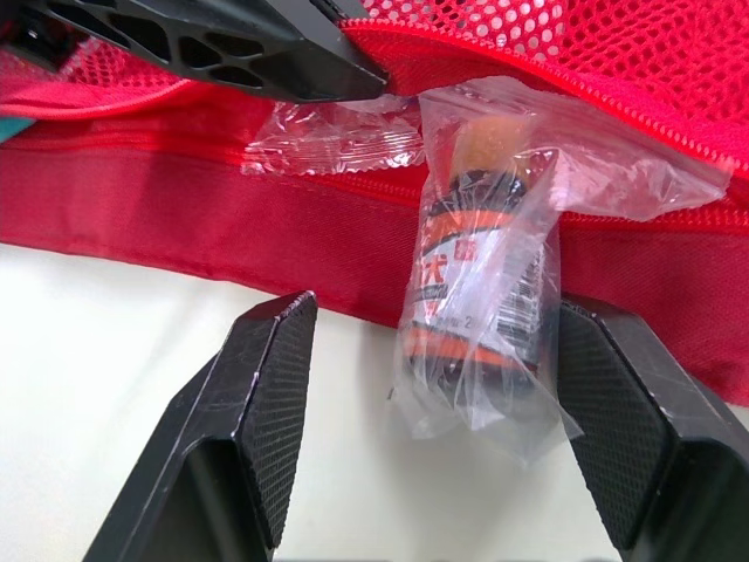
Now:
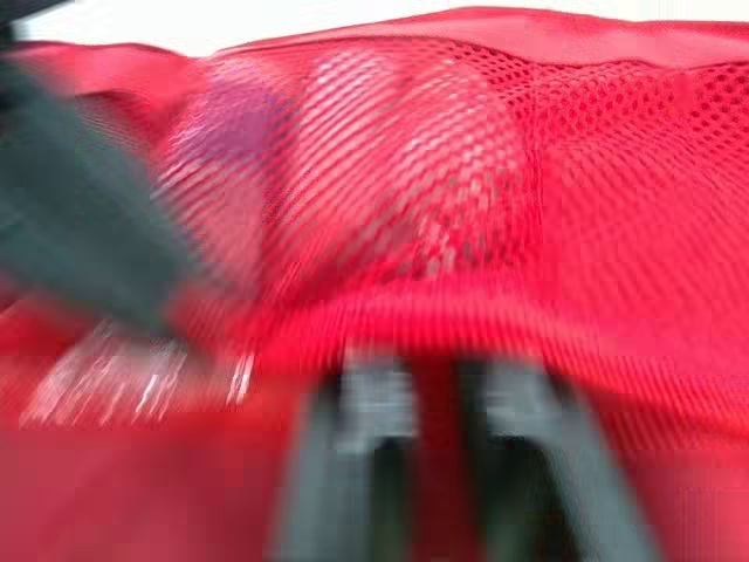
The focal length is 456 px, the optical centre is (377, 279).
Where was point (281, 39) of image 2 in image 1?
out of view
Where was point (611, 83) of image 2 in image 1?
out of view
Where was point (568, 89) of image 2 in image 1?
out of view
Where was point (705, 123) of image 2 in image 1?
out of view
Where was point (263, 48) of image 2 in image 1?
out of view
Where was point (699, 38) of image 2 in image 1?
out of view
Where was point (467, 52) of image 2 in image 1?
out of view
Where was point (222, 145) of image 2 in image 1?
out of view
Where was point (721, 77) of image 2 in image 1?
out of view
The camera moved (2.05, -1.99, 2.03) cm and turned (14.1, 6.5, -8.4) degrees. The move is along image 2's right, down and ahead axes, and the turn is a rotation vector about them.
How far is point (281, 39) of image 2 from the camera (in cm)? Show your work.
Match in image 1: out of view, so can't triangulate
Depth by eye ≈ 12.6 cm
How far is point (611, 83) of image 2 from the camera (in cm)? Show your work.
Match in image 1: out of view, so can't triangulate
Depth by eye ≈ 10.9 cm
